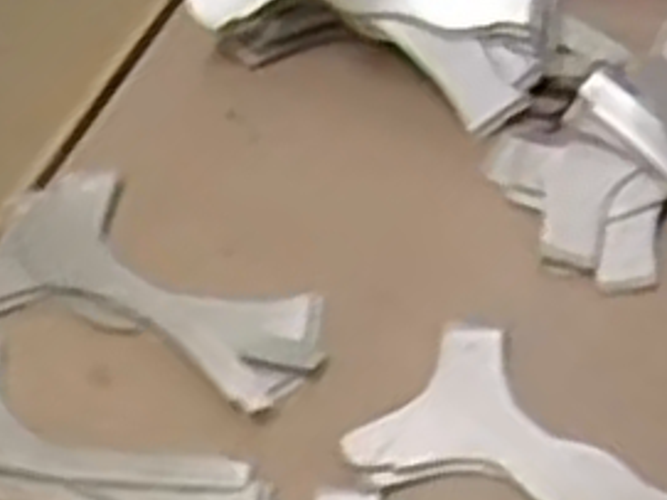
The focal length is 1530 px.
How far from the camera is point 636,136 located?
28.79 inches

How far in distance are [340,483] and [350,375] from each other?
60 millimetres

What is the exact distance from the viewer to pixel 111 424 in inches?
26.37

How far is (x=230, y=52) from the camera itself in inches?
32.84

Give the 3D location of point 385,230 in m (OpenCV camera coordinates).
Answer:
(0.025, -0.009, 0.739)

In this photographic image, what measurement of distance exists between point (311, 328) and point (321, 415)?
50 mm

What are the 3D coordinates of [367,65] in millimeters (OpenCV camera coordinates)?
(19, -97, 814)

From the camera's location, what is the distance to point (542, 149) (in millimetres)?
749

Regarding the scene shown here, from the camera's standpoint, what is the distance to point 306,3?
0.817 m

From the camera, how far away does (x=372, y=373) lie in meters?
0.673

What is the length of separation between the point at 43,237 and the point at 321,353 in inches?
6.26

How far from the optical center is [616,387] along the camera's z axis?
2.130 feet

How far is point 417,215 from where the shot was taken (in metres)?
0.745

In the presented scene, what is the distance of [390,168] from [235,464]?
195 millimetres

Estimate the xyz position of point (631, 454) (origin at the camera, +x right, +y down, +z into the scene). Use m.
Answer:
(0.124, 0.085, 0.624)

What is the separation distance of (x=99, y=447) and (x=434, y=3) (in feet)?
0.943

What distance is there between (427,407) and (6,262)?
0.223 meters

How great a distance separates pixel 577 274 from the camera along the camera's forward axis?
703 millimetres
